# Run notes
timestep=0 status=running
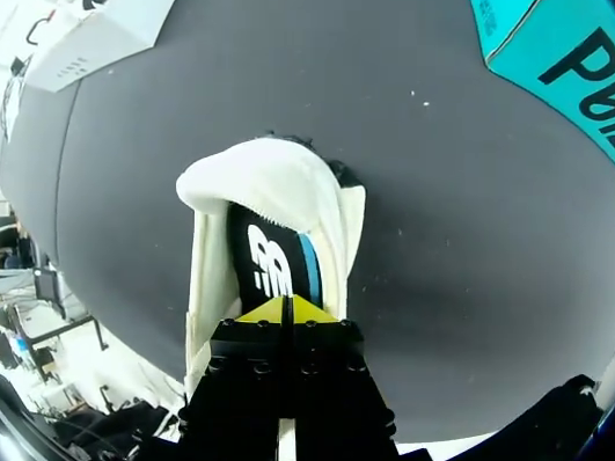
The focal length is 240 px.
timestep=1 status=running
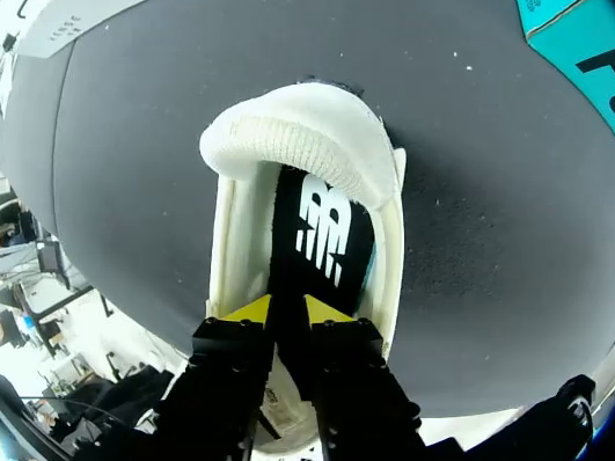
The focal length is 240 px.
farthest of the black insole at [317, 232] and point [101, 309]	point [101, 309]
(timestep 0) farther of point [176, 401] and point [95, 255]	point [176, 401]
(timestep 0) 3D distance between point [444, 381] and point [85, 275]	484 mm
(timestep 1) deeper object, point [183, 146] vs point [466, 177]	point [183, 146]
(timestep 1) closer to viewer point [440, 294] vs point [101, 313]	point [440, 294]
